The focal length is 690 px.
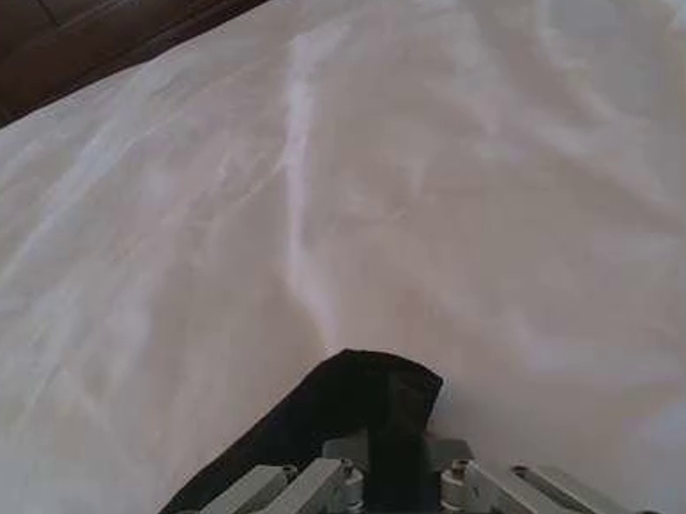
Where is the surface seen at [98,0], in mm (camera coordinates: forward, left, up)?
(2587, 891, 933)

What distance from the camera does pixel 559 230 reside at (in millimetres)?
325

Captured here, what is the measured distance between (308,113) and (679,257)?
366mm

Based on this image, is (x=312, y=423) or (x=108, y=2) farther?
(x=108, y=2)

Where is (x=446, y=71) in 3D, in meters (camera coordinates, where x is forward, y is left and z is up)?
(0.518, -0.077, 0.137)

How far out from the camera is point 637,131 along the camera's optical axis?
364mm

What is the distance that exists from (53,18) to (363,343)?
2674 mm

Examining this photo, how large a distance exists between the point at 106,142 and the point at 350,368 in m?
0.651

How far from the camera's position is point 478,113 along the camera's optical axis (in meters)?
0.447

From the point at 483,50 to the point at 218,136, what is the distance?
0.271m

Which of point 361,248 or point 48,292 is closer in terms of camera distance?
point 361,248

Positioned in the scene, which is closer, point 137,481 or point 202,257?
point 137,481

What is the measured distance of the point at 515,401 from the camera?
10.15 inches

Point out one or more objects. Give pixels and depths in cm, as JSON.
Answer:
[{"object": "black fabric", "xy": [377, 387], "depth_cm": 26.4}]

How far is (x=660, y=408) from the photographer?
0.228m

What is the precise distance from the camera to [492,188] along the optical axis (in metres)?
0.377

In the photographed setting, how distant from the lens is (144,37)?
266.5cm

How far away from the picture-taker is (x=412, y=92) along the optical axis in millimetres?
515
